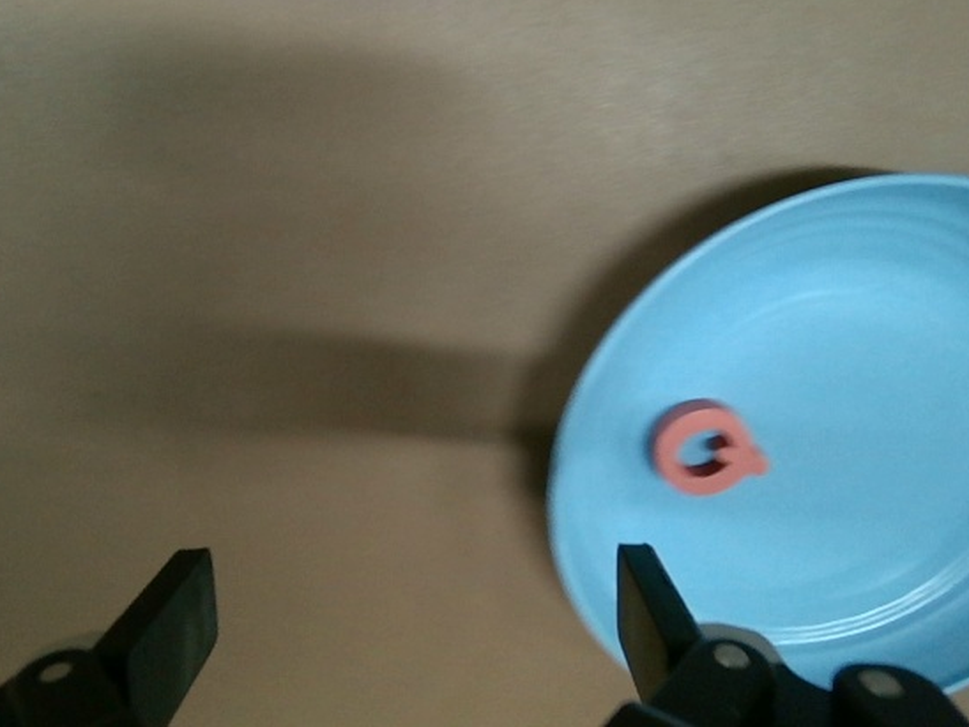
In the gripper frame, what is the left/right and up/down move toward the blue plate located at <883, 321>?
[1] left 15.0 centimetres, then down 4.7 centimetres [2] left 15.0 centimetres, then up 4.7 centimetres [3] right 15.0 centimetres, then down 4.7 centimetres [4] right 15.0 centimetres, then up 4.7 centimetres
4

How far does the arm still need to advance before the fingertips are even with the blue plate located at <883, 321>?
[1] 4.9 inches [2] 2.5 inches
2

